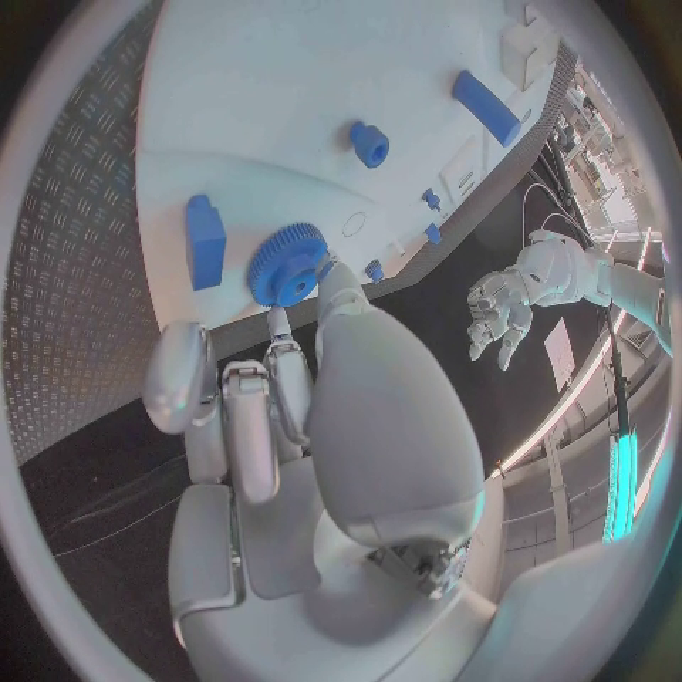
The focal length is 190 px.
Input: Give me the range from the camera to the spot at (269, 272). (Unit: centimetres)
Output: Roughly 11.1 cm.
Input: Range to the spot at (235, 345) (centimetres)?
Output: Roughly 19.4 cm.
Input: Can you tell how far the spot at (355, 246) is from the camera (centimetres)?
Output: Roughly 18.2 cm.
